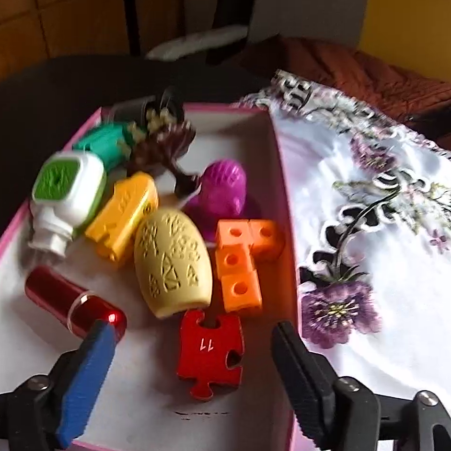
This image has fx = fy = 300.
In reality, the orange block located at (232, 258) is 2 centimetres wide.
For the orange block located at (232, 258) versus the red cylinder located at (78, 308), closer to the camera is the red cylinder.
